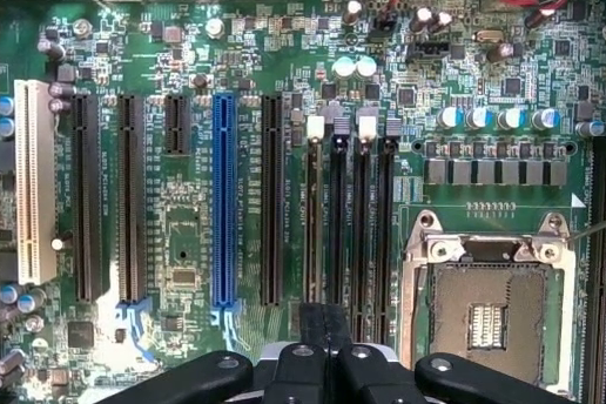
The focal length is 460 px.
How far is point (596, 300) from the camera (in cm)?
20.1
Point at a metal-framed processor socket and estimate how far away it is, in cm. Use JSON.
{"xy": [492, 314], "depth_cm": 20.4}
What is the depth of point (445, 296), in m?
0.204
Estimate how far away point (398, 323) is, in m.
0.205
